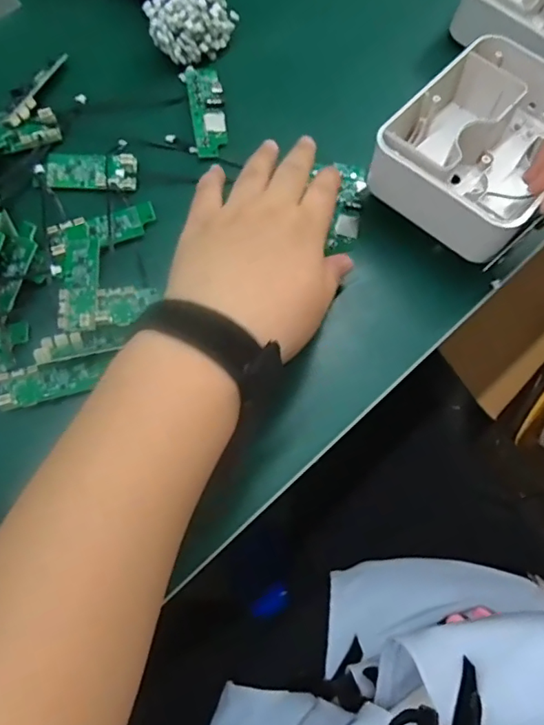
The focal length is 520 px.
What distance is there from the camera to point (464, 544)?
506 millimetres

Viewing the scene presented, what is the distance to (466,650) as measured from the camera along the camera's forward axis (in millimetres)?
256

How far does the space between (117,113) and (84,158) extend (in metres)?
0.045

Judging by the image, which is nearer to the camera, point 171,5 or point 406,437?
point 171,5

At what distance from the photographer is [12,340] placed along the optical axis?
32.4cm

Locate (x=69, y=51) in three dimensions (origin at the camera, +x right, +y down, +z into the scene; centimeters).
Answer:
(-15.1, -23.2, 38.8)

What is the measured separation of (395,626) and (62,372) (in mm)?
290

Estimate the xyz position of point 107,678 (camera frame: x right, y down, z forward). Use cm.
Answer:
(-6.3, 12.1, 19.9)

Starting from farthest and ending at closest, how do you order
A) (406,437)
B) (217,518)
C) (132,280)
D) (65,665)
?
(406,437) > (132,280) > (217,518) > (65,665)

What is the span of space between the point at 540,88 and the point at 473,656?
34.3cm

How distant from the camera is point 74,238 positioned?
338mm

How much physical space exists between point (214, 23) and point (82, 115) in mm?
114

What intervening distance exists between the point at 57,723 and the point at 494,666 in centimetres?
19.4

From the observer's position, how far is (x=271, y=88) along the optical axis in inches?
15.53

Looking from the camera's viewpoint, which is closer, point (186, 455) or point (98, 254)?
point (186, 455)

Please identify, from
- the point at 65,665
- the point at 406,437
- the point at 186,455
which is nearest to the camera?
the point at 65,665

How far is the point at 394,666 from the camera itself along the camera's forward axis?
0.280m

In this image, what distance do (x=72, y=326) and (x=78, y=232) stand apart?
6.3cm

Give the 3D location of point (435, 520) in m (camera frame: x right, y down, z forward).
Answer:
(0.163, 0.158, 0.517)

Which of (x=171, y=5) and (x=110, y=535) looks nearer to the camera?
(x=110, y=535)

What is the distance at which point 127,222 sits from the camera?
34.7 cm

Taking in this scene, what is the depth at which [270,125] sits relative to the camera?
0.388 metres

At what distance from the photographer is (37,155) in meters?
0.354
